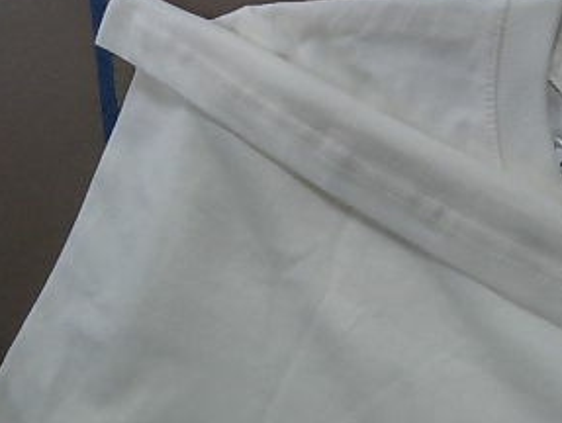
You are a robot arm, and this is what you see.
[request] The spot at (153, 320) and the spot at (16, 0): distance in millimeters? Leave out the unit.
[reply] 169
[request] What's the camera depth reading for the spot at (476, 294) in millimeters? Leave out the unit.
[reply] 330
[request] What distance is the spot at (153, 320) from the camera at in millimeters? Leave out the unit.
[reply] 391
[request] Less than 200 mm between the lens and the spot at (26, 202)? Write 1 for yes and 0 for no.
[reply] 0
